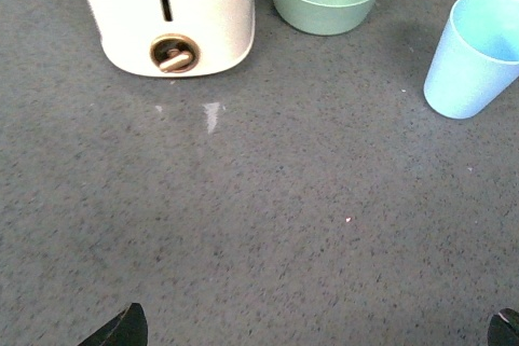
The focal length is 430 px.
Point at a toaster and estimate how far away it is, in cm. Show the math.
Position in the image: (169, 21)
Edges: (96, 22), (254, 22)
Apparent size = 254 - 96 = 158 px
True size ~ 12.7 cm
Depth = focal length * true size / apparent size = 430 * 12.7 / 158 = 34.6 cm
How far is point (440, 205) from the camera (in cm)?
35.7
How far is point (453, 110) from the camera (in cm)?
38.1
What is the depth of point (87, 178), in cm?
34.4
